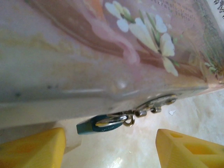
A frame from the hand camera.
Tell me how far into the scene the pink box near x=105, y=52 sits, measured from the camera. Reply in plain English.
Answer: Its depth is about 4 cm.
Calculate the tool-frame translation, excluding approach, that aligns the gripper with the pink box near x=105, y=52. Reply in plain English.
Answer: Shift it 0 cm to the left and 6 cm up.
